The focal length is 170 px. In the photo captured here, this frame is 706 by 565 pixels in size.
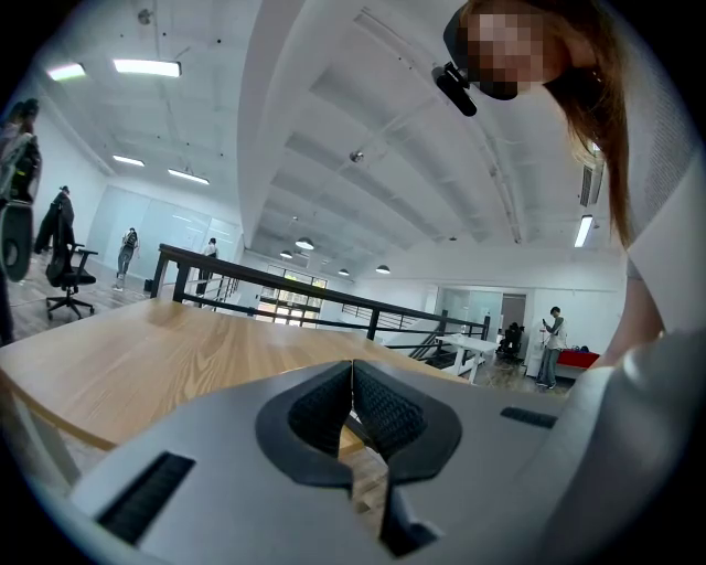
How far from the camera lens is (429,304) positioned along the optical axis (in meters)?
6.106

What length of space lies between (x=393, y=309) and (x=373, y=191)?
11.270 ft

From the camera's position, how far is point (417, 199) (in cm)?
390.6

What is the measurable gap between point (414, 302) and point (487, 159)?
205.81 inches

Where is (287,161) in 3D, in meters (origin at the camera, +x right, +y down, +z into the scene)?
(-1.579, -2.849, 3.365)

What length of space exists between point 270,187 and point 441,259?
241.03 inches

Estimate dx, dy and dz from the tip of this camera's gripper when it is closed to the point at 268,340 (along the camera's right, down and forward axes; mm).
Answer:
(-338, 181, 482)

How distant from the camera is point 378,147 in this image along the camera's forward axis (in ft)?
8.627

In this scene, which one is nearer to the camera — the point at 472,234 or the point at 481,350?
the point at 481,350

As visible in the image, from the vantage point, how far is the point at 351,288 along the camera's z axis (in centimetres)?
745.0

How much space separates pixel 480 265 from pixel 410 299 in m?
2.823

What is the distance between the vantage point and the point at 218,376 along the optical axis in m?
0.268

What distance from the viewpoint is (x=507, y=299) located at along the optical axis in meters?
5.170

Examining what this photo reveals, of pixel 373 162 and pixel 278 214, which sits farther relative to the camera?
pixel 278 214

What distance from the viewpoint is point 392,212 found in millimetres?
4674

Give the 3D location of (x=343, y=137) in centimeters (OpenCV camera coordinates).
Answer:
(-18.0, -265.5, 254.4)

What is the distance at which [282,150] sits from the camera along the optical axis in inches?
112.13

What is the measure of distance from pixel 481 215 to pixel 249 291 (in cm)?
840.7

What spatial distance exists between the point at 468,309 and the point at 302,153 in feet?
24.571

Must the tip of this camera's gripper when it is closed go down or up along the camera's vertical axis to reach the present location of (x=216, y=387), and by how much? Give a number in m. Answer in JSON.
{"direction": "down", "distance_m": 0.152}

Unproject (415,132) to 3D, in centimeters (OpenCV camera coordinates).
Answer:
(99.9, -238.3, 208.9)

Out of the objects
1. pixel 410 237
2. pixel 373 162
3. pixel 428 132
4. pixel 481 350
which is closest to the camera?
pixel 481 350

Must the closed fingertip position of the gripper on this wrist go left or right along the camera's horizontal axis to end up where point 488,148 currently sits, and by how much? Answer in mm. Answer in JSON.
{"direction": "right", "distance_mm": 2004}

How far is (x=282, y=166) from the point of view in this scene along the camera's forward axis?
3522 mm

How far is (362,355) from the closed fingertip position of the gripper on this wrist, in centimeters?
64.9

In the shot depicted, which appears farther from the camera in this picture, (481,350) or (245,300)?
(245,300)

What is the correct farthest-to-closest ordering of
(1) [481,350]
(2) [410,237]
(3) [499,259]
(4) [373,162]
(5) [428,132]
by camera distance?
1. (2) [410,237]
2. (3) [499,259]
3. (4) [373,162]
4. (5) [428,132]
5. (1) [481,350]
